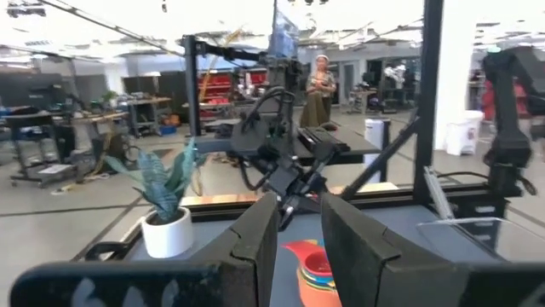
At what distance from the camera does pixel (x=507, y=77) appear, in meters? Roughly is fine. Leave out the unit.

0.7

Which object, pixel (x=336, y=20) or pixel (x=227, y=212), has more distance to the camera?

pixel (x=336, y=20)

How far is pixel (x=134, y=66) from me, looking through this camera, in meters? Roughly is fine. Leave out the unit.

4.7

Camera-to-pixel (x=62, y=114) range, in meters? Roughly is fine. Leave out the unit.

3.7

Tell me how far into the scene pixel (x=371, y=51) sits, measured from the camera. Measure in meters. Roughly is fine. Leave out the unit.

4.6

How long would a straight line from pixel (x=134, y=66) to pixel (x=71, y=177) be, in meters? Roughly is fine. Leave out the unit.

2.1

